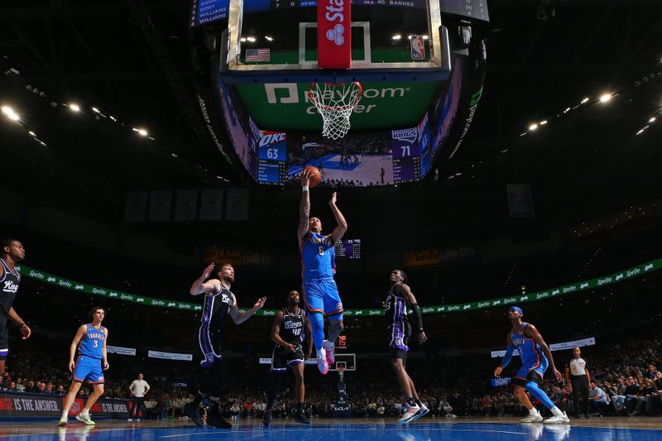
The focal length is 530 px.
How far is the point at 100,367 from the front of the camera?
28.6 feet

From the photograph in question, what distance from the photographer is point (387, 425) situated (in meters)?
8.19

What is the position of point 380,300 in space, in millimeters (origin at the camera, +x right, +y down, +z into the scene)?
(3027, 4935, 32531)

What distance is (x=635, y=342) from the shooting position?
2398cm

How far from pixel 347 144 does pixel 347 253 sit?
39.1 feet

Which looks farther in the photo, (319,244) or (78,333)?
(78,333)

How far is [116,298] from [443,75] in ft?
79.8

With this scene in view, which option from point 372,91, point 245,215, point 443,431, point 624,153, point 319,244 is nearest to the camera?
point 443,431

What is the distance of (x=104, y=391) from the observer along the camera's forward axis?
20.0 meters

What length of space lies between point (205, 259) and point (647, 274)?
23946mm

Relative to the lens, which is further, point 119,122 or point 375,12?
point 119,122

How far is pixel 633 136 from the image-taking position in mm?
20891

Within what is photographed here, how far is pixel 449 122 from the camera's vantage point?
1124 cm

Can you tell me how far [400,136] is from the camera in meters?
14.0

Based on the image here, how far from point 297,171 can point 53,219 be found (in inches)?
740

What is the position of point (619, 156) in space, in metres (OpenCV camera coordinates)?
(13.47, -2.98, 24.72)

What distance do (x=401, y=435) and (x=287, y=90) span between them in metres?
9.26

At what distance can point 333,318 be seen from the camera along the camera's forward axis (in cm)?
702

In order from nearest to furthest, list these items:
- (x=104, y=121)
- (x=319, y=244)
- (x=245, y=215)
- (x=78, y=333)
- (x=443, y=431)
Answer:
(x=443, y=431), (x=319, y=244), (x=78, y=333), (x=104, y=121), (x=245, y=215)

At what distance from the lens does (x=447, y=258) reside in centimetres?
3244

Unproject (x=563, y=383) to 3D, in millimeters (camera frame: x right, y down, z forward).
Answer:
(9307, 6513, 21141)

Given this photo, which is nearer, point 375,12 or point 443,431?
point 443,431

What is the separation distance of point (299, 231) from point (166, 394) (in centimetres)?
2150
